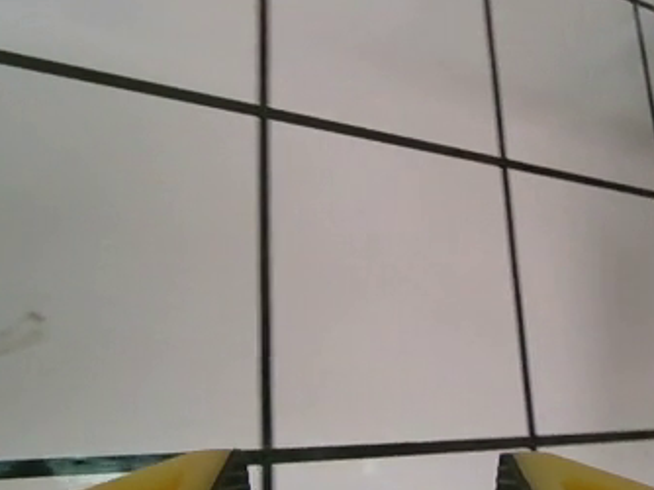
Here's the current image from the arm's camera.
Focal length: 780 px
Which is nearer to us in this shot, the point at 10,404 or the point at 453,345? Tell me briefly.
The point at 10,404 is closest.
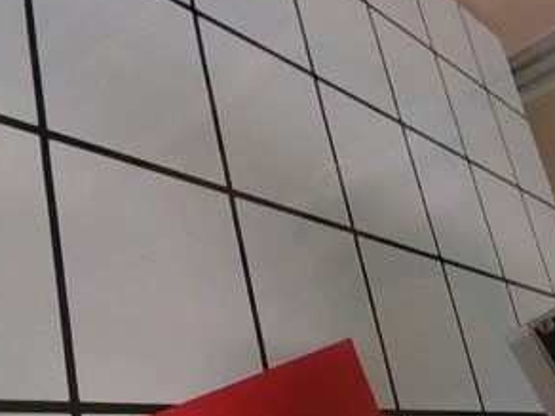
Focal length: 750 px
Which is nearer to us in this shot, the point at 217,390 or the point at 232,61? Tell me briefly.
The point at 217,390 is closest.
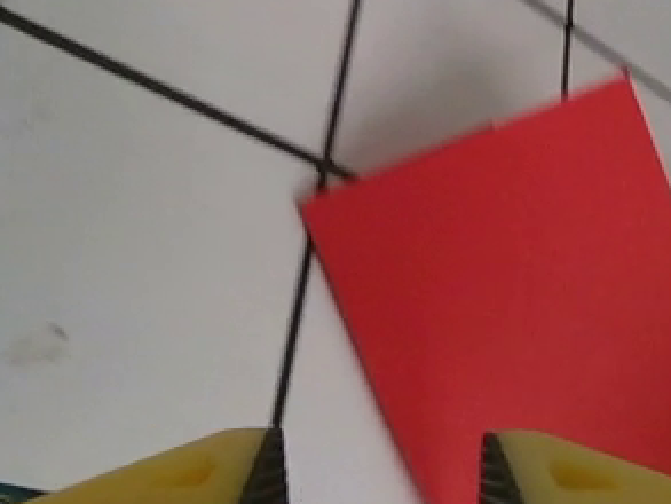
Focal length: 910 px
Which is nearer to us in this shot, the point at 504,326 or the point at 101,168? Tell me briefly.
The point at 101,168 is closest.
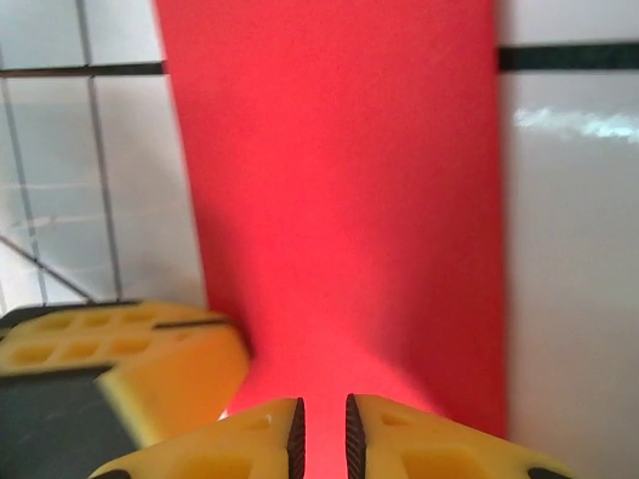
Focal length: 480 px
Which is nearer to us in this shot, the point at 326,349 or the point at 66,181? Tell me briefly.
The point at 326,349 is closest.
